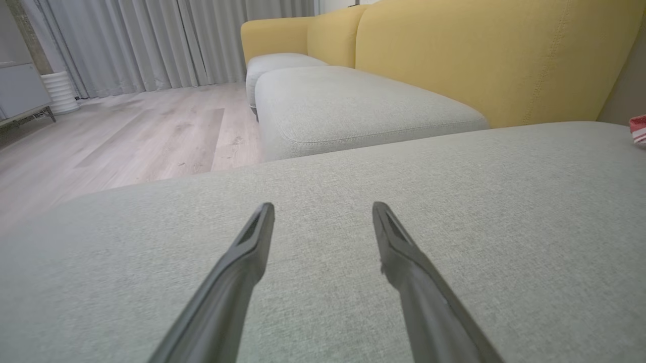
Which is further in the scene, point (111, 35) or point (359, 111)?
point (111, 35)

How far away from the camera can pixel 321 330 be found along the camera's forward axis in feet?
0.47

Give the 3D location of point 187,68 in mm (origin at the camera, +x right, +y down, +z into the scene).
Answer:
(-1678, -1550, 3015)

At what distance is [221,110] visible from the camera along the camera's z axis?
6.646 ft

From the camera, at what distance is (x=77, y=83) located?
2.72 metres

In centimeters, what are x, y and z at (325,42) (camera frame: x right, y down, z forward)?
(1.9, -117.4, 190.1)

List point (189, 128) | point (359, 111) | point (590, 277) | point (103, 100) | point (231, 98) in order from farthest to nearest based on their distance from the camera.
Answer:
point (103, 100), point (231, 98), point (189, 128), point (359, 111), point (590, 277)

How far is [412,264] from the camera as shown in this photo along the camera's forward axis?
0.236 ft

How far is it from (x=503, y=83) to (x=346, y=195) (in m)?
0.64

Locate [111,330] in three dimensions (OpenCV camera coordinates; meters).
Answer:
(-0.132, 0.087, 0.147)

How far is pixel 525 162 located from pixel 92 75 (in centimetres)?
404.9

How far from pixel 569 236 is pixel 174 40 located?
3.76 metres

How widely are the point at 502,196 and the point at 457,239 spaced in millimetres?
88

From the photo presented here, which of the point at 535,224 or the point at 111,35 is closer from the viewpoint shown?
the point at 535,224

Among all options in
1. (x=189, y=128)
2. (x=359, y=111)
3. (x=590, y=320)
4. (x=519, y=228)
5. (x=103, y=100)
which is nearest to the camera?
(x=590, y=320)

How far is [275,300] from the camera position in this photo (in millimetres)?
159

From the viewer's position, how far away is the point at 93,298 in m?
0.17

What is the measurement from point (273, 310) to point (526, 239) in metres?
0.20

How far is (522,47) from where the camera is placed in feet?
1.83

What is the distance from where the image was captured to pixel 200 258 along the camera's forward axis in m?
0.19

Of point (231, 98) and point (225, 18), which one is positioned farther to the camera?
point (225, 18)

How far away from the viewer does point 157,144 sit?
1.45 m

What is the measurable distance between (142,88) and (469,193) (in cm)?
384.0
